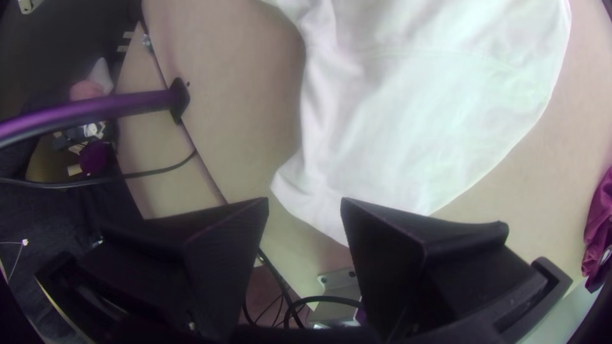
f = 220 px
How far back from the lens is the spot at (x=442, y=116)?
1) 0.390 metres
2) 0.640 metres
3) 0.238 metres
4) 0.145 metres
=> 4
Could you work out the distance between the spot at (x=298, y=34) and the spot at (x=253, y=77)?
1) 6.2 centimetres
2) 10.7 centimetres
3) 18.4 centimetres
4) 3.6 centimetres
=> 1
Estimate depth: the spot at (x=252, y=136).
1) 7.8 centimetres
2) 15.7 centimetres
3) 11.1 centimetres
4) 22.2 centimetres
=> 4
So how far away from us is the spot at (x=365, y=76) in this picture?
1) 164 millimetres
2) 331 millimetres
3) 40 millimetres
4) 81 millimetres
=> 1
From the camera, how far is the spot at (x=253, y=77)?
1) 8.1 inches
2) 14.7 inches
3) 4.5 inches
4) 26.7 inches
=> 1
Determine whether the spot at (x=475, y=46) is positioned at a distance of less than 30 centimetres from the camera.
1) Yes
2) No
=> 1
